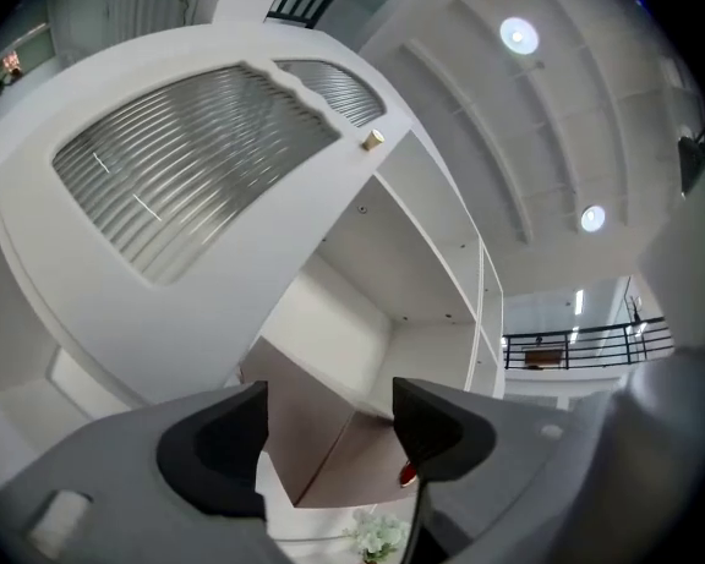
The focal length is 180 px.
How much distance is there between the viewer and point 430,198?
49.0 centimetres

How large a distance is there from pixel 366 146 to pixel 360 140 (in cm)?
1.3

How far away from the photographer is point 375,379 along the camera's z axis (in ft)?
1.519

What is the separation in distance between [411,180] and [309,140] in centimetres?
40.0

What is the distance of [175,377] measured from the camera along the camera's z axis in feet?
0.212

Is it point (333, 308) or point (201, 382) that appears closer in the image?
point (201, 382)

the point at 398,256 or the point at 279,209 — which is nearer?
the point at 279,209

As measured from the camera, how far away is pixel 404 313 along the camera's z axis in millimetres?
472

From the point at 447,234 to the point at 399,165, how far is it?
25.8 centimetres

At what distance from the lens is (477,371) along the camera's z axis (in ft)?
1.686

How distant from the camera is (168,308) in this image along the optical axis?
7.0 centimetres

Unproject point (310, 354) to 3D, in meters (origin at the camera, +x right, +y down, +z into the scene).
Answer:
(-0.088, 0.153, 0.366)

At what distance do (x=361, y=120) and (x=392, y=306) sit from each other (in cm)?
39.4

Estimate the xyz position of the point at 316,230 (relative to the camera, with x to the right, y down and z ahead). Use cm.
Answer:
(-2.8, -4.0, 13.9)

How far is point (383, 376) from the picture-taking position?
1.491 feet

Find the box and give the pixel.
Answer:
[312,408]

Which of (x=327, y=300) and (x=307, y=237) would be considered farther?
(x=327, y=300)

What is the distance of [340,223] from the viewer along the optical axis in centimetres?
31.5
